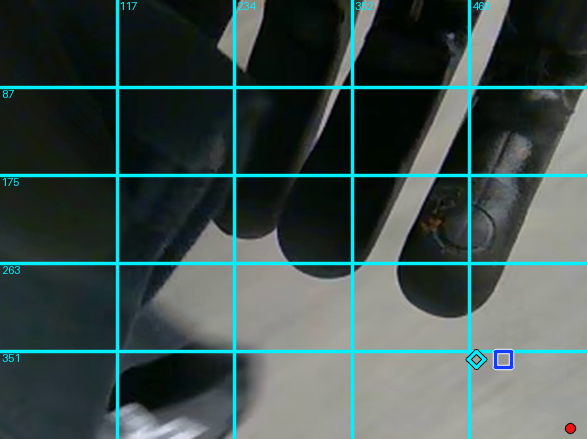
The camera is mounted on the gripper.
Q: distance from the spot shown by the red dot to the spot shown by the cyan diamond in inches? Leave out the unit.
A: 3.2
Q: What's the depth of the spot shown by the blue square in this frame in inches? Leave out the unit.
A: 22.1
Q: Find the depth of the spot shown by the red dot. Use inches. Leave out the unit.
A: 21.7
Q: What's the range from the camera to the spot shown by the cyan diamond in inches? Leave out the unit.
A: 22.1
